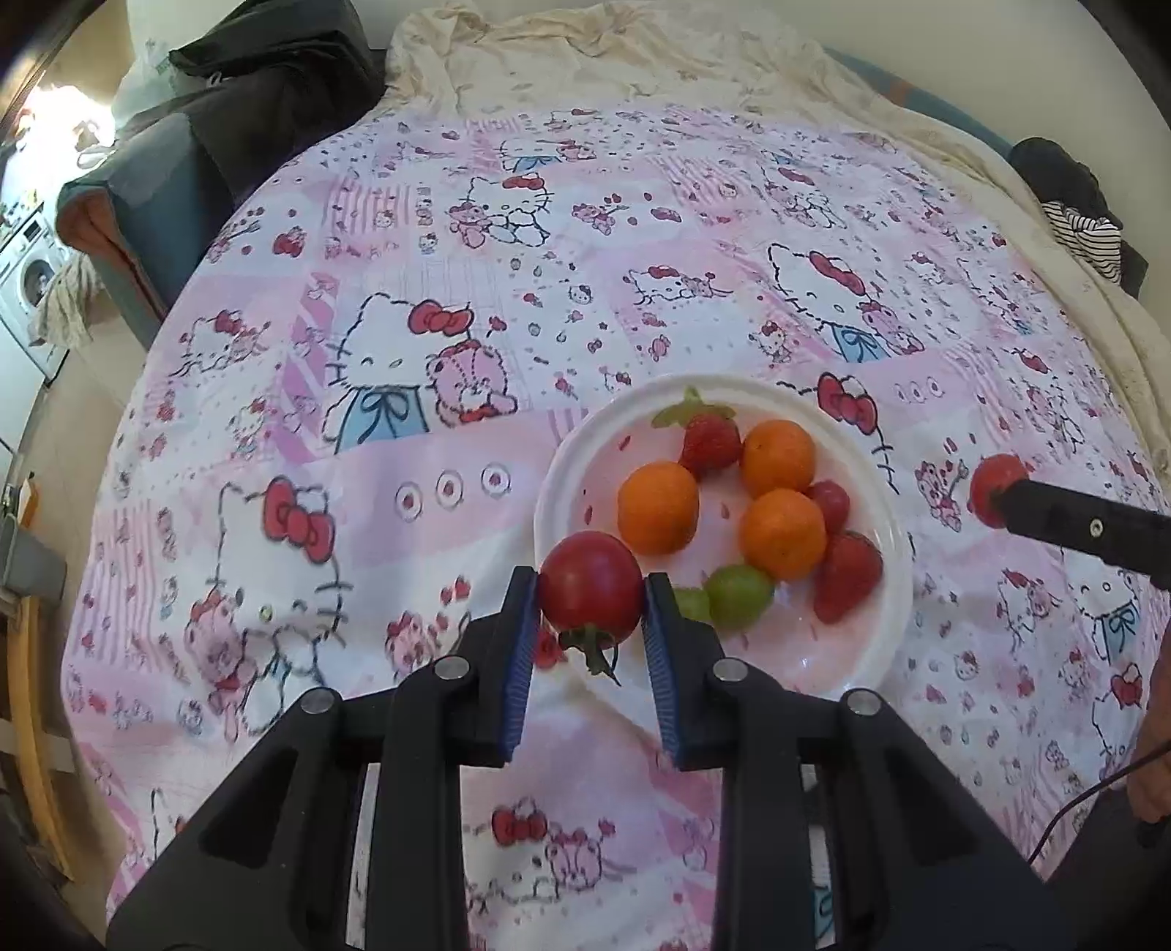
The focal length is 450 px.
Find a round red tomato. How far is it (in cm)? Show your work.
Location: (591, 597)
Opposite edges: (539, 574), (643, 591)
Size in pixels = √((643 - 539)² + (591 - 574)²) = 105 px
Actual size ≈ 2.7 cm
Distance from the camera = focal length · actual size / size in pixels = 450 · 2.7 / 105 = 11.6 cm
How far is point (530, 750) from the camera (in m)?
0.153
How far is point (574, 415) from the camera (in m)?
0.234
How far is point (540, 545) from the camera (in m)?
0.189
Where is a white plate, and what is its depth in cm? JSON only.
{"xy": [559, 468], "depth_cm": 20.9}
